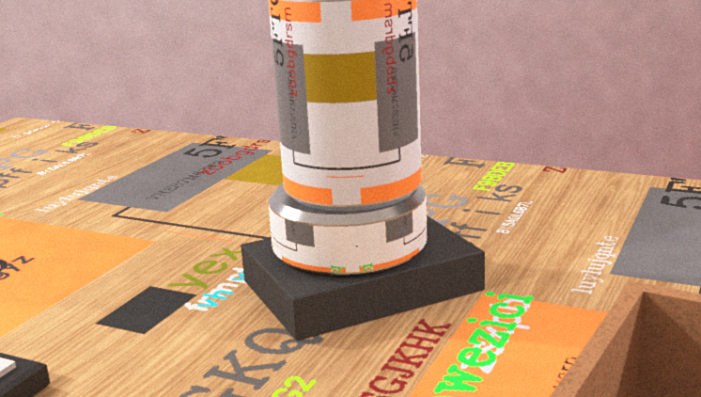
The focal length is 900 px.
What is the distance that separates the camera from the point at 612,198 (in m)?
0.61

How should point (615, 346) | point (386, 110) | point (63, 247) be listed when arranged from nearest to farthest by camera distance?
point (615, 346)
point (386, 110)
point (63, 247)

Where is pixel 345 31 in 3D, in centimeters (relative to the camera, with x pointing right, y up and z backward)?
(-0.2, 7.8, -41.8)

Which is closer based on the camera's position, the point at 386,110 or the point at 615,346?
the point at 615,346

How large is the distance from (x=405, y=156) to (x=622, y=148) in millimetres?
2096

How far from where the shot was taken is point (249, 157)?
74.4 centimetres

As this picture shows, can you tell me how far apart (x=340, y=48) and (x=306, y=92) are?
28 mm

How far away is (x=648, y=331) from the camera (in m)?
0.32

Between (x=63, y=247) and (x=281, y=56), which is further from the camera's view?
(x=63, y=247)

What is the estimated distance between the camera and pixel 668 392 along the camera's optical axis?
0.33m

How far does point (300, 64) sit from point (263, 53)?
6.206ft

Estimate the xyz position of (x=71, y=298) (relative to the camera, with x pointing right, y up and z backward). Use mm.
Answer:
(-159, -57, -511)

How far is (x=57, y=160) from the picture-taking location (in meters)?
0.77

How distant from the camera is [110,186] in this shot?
0.69m

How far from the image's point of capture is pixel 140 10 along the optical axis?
2235 mm

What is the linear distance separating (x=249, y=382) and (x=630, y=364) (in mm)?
178

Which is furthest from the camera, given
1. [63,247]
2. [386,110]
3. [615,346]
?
[63,247]

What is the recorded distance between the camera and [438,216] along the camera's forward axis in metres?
0.60

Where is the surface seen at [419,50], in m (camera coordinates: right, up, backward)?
(0.177, 0.379, -2.304)

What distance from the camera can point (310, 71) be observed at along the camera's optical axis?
428mm

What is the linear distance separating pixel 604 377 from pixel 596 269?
23.1 centimetres

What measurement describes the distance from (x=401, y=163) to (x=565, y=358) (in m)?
0.12
